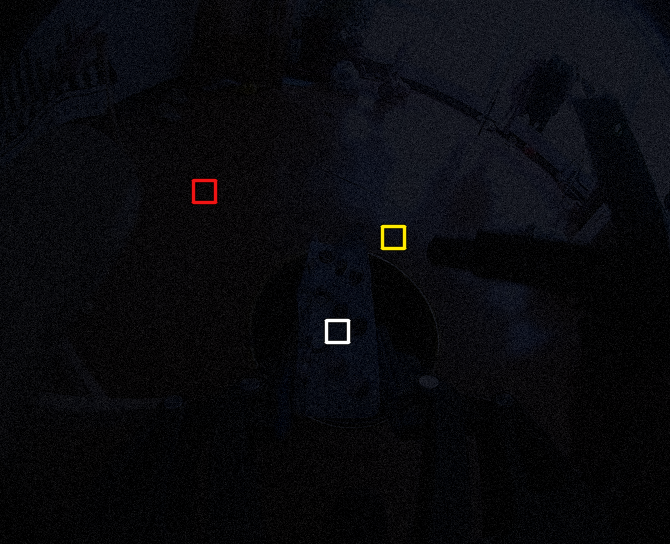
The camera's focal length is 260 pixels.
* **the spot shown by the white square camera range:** 99 millimeters
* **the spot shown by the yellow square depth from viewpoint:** 773 millimeters
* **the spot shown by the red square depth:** 736 millimeters
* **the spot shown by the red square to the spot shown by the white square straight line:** 818 millimeters
